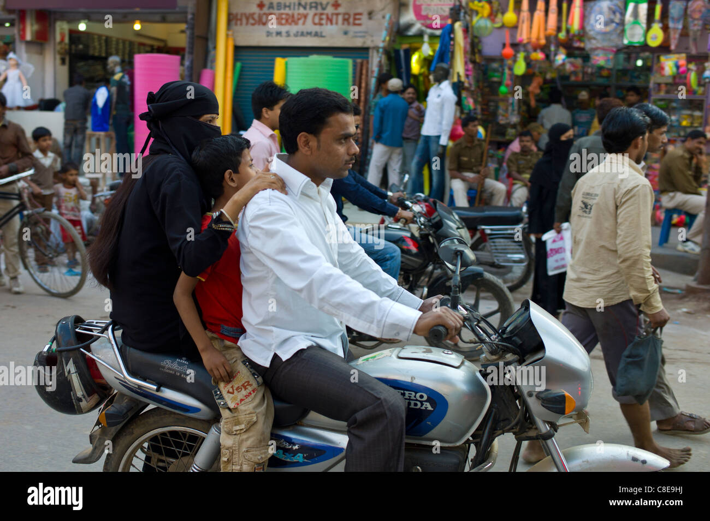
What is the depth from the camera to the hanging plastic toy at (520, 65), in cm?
1104.7
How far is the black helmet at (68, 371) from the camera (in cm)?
265.0
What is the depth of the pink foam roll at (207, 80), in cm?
1157.8
